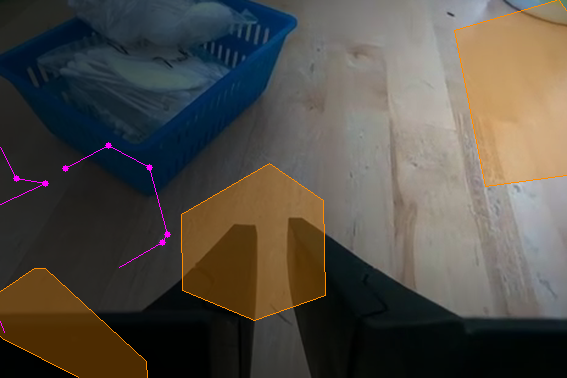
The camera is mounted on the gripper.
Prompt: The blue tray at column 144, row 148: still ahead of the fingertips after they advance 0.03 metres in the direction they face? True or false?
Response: true

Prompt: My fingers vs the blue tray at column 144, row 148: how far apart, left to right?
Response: left by 0.050 metres

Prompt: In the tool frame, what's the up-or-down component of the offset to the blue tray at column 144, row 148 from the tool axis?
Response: up by 0.001 metres

